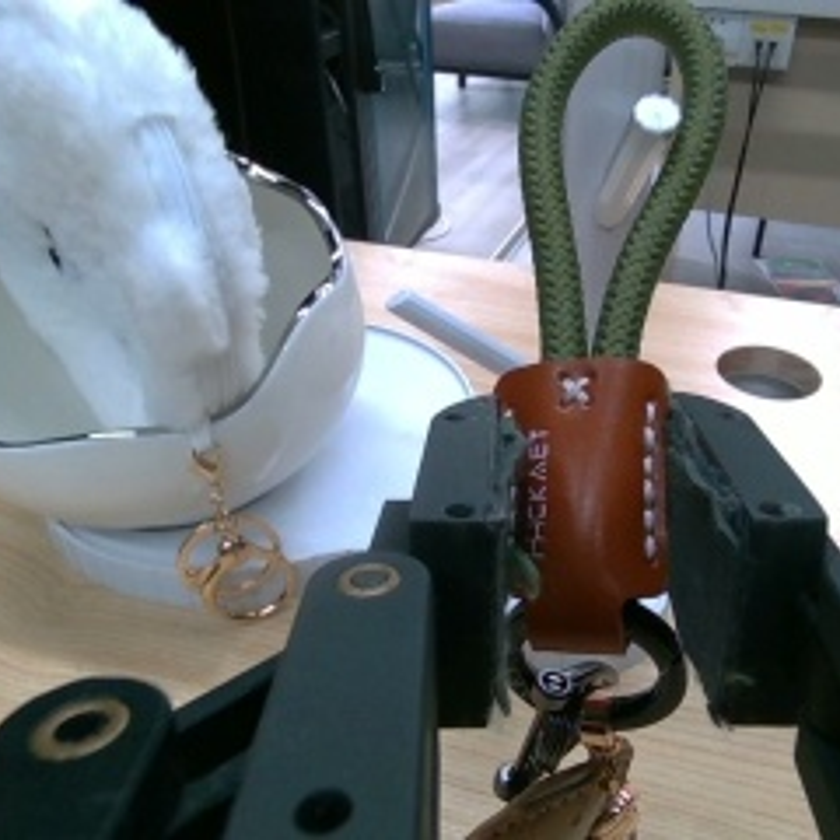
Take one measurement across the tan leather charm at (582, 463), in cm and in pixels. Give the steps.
Physical size ≈ 3.5 cm
Edge pixels: (582, 358), (582, 649)
Apparent size = 649 − 358 = 291 px
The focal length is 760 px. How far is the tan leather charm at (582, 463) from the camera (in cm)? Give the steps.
Distance = focal length × physical size / apparent size = 760 × 3.5 / 291 = 9.1 cm
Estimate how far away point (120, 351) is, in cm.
23.3
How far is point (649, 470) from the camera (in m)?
0.09
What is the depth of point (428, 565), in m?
0.07
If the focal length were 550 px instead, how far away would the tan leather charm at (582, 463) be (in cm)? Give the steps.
Distance = focal length × physical size / apparent size = 550 × 3.5 / 291 = 6.6 cm
